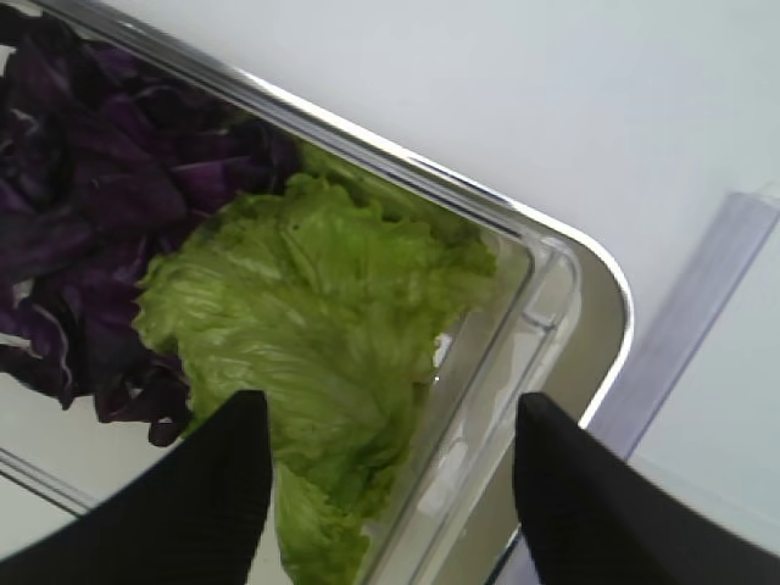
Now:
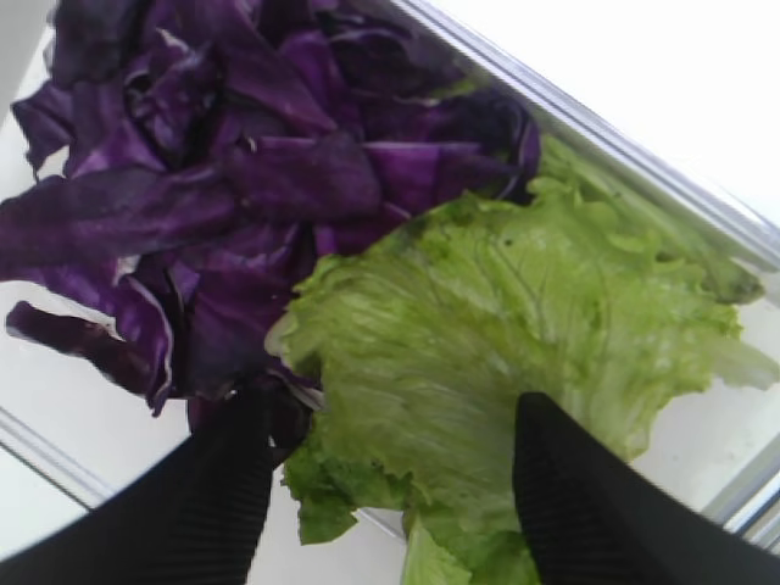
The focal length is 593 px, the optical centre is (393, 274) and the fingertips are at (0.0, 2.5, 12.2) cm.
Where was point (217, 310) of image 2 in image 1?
[101, 317]
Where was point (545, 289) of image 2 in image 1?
[321, 256]
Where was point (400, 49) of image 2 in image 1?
[178, 97]
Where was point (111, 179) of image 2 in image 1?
out of view
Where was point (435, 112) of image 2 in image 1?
[225, 138]
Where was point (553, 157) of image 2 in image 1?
[311, 159]
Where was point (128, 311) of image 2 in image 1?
[40, 331]
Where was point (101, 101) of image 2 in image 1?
out of view
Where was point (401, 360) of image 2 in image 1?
[231, 328]
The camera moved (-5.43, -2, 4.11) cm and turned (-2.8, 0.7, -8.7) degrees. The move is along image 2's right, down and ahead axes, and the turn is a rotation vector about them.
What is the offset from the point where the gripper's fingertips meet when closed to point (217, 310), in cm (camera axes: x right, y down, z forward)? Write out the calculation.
Match in image 1: (101, 317)
Lens distortion: small
Corrected for the turn = (101, 317) rotated by (2.8, -0.7, 8.7) degrees = (91, 243)
Parallax in x = 91 - 217 = -126 px
Pixels from centre = 91 - 393 = -302 px
Depth = (focal length * move right - pixels from centre * move ahead) / parallax = (593 * (-5.43) - (-302) * 4.11) / (-126) = (-3219.99 - (-1241.22)) / (-126) = -1978.77 / (-126) = 15.7 cm
Right of the camera = (x - centre x) * depth / focal length = (217 - 393) * 15.7 / 593 = -4.7 cm
Down from the camera = (y - centre y) * depth / focal length = (310 - 274) * 15.7 / 593 = 1.0 cm
Offset = (right, down, depth) - fingertips = (-4.7, 1.0, 15.7) - (0.0, 2.5, 12.2) = (-4.7, -1.5, 3.5) cm
Would the fingertips close on that exact spot? no
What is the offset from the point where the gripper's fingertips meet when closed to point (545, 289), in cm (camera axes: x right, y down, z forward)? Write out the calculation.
Match in image 1: (321, 256)
Lens distortion: small
Corrected for the turn = (321, 256) rotated by (2.8, -0.7, 8.7) degrees = (319, 216)
Parallax in x = 319 - 545 = -226 px
Pixels from centre = 319 - 393 = -74 px
Depth = (focal length * move right - pixels from centre * move ahead) / parallax = (593 * (-5.43) - (-74) * 4.11) / (-226) = (-3219.99 - (-304.14)) / (-226) = -2915.85 / (-226) = 12.9 cm
Right of the camera = (x - centre x) * depth / focal length = (545 - 393) * 12.9 / 593 = 3.3 cm
Down from the camera = (y - centre y) * depth / focal length = (289 - 274) * 12.9 / 593 = 0.3 cm
Offset = (right, down, depth) - fingertips = (3.3, 0.3, 12.9) - (0.0, 2.5, 12.2) = (3.3, -2.2, 0.7) cm
Would the fingertips close on that exact spot? no
